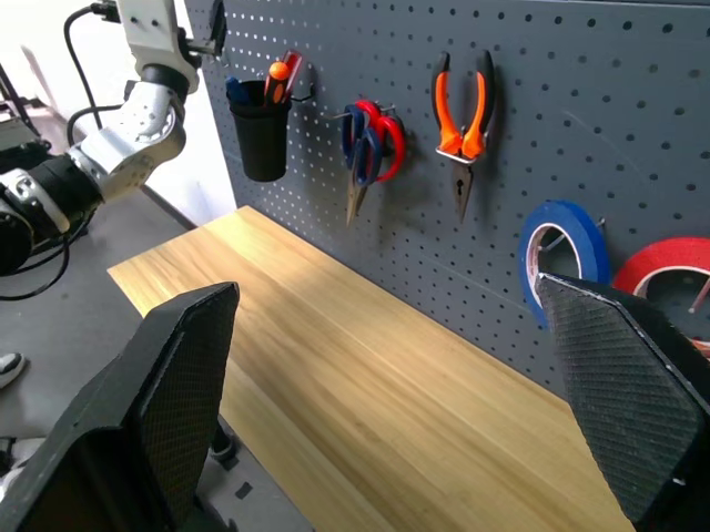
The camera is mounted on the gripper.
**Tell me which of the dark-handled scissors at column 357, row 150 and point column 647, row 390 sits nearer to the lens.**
Point column 647, row 390.

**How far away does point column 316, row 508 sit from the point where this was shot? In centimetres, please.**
Around 42.0 centimetres.

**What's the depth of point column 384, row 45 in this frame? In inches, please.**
Around 17.9 inches.

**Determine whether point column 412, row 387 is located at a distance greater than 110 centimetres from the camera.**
No.

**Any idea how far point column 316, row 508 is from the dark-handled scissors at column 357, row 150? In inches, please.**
Around 14.5 inches.

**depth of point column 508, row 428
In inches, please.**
Around 18.6 inches.

